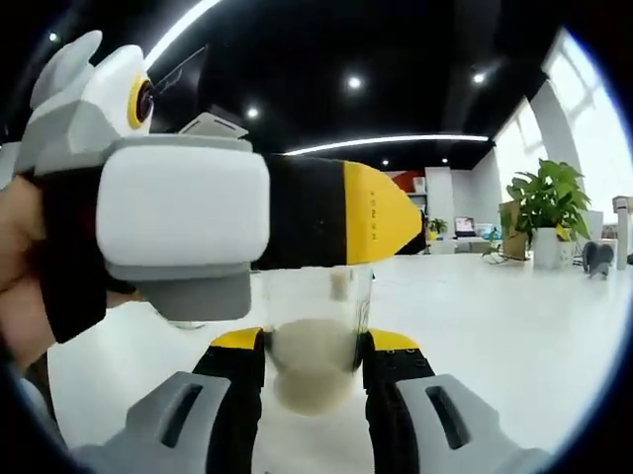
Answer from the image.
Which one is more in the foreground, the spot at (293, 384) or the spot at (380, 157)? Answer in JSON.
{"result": "spot at (293, 384)"}
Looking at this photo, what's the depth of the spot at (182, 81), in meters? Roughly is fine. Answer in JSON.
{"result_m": 1.7}
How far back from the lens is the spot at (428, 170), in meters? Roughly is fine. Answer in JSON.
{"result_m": 4.5}
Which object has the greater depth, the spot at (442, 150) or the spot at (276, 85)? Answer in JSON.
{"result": "spot at (442, 150)"}
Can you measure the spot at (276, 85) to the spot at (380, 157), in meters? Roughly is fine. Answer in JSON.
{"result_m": 3.3}
